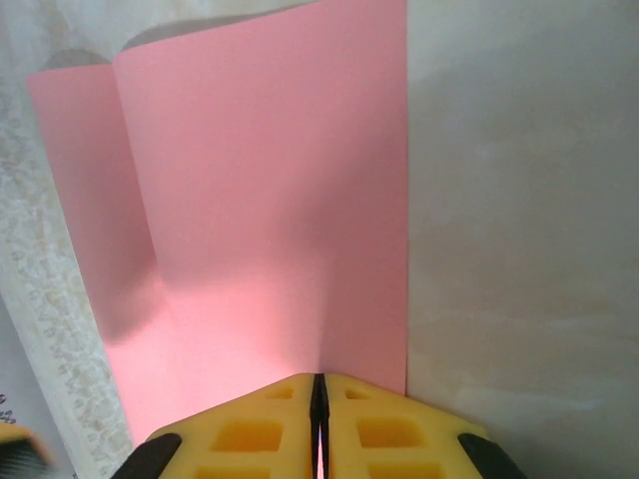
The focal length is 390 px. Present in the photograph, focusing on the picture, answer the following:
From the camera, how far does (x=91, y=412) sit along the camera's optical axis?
1.080 feet

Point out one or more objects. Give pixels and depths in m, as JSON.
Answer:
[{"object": "paper", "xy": [269, 199], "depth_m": 0.086}]

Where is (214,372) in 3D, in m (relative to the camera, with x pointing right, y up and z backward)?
(-0.036, -0.043, -0.132)

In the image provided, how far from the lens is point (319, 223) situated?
0.258 feet

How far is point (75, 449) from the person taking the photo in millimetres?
481

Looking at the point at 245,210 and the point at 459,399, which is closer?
the point at 459,399

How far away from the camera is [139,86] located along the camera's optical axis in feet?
0.352

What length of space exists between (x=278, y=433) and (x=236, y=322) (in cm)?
4.7

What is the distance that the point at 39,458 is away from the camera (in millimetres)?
116

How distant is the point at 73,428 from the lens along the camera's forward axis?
437mm

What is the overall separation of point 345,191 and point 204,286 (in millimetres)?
65

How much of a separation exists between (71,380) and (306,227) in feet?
1.186

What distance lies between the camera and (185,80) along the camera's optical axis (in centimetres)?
9.3

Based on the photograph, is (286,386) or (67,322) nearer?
(286,386)

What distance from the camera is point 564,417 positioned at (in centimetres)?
5.8

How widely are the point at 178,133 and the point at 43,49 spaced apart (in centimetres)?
9.5

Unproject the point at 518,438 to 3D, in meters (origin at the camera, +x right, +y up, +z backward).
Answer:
(0.033, -0.032, -0.065)
